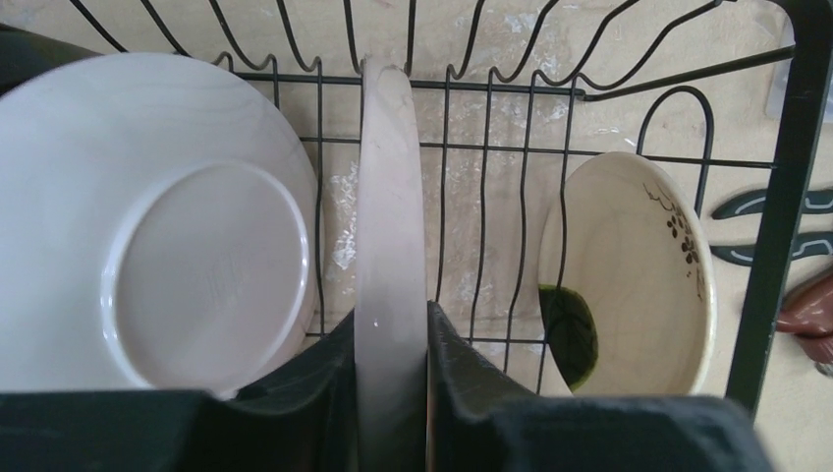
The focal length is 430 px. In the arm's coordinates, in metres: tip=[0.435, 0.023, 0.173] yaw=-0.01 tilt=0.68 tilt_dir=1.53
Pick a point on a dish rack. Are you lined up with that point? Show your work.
Dish rack: pixel (797, 166)
Spot straight below the gripper: (401, 308)
Offset right in the picture ≈ 0.142 m
Offset up in the picture ≈ 0.050 m
Picture right, in the arm's axes = (cos(yaw), sin(yaw)) = (cos(-0.01), sin(-0.01)) = (1.000, -0.010)
Picture up, in the arm's axes = (-sin(yaw), cos(yaw)) = (0.010, 1.000)
Move = offset right × picture right + offset up × picture up = 0.142 × (1.000, -0.010) + 0.050 × (0.010, 1.000) = (0.142, 0.049) m
New position = tip + move = (0.435, 0.023) + (0.142, 0.049) = (0.577, 0.072) m
Distance to move = √(0.142² + 0.049²) = 0.150 m
Lined up (within 0.02 m)? 0.150 ≥ 0.02, so no
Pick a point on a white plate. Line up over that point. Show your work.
White plate: pixel (157, 179)
Spot straight below the gripper: (401, 308)
Offset right in the picture ≈ -0.089 m
Offset up in the picture ≈ 0.043 m
Picture right, in the arm's axes = (cos(yaw), sin(yaw)) = (cos(-0.01), sin(-0.01)) = (1.000, -0.010)
Picture up, in the arm's axes = (-sin(yaw), cos(yaw)) = (0.010, 1.000)
Move = offset right × picture right + offset up × picture up = -0.089 × (1.000, -0.010) + 0.043 × (0.010, 1.000) = (-0.089, 0.044) m
New position = tip + move = (0.435, 0.023) + (-0.089, 0.044) = (0.346, 0.067) m
Distance to move = √((-0.089)² + 0.044²) = 0.099 m
Lined up before moving (within 0.02 m)? 0.099 ≥ 0.02, so no
